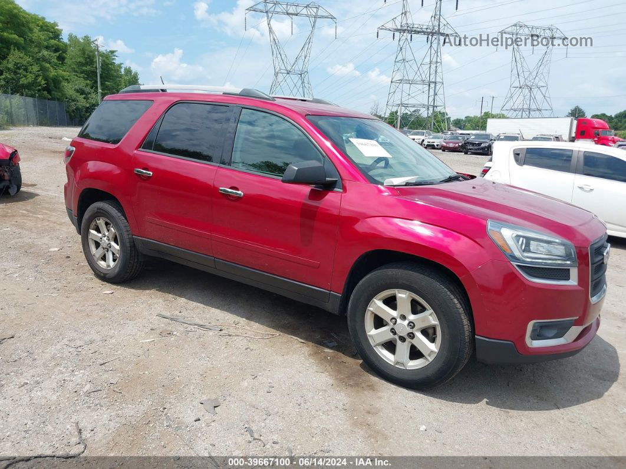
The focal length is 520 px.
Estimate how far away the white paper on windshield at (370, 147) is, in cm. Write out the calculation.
Edges: (349, 138), (391, 156)
Real size ≈ 35.8 cm
Size in pixels = √((391 − 349)² + (156 − 138)²) = 46 px
Distance from the camera = focal length × real size / size in pixels = 520 × 35.8 / 46 = 404.7 cm
